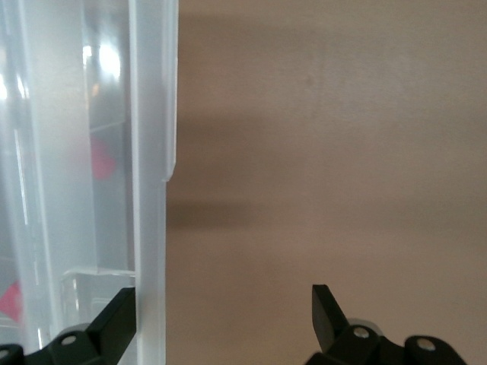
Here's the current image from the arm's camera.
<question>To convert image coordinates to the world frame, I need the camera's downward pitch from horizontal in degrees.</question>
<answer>75 deg</answer>
